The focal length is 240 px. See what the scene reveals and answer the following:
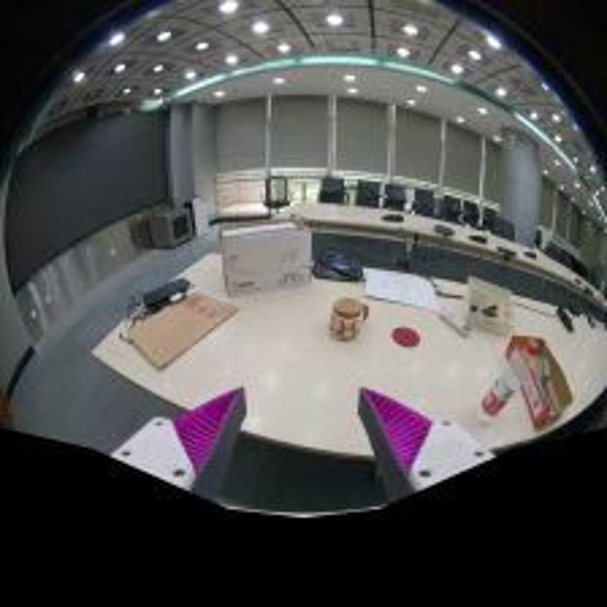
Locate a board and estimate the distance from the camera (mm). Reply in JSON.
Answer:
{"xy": [180, 329], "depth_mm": 660}

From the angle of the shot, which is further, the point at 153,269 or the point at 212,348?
the point at 153,269

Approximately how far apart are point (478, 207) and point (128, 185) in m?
7.734

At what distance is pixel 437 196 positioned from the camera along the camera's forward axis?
4.677m

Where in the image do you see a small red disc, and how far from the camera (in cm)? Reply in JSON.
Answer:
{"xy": [407, 337], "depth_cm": 65.6}

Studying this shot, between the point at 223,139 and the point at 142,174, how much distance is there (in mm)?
2235

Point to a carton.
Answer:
(537, 380)

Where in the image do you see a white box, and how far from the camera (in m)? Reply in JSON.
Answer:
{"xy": [266, 256], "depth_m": 0.790}

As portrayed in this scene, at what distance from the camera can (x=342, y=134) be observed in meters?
4.159

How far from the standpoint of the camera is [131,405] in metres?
1.194

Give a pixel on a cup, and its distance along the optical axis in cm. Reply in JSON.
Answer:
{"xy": [348, 318], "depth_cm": 60.5}

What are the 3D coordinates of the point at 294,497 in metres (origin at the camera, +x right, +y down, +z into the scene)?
(-0.055, 0.976, 0.874)

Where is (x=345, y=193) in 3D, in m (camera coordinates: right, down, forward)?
(0.864, -2.314, 4.637)

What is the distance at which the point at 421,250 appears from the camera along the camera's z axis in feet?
7.457

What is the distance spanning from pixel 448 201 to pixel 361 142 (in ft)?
8.051

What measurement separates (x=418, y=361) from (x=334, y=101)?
5.532 meters

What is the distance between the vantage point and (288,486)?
0.931 metres

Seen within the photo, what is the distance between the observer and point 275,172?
4723 millimetres

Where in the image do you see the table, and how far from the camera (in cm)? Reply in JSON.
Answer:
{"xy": [285, 380], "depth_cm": 52.8}

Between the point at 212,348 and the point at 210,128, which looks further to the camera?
the point at 210,128

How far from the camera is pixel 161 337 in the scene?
619 millimetres

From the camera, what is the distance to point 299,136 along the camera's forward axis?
13.939 feet

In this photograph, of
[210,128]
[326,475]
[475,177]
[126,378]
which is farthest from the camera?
[475,177]
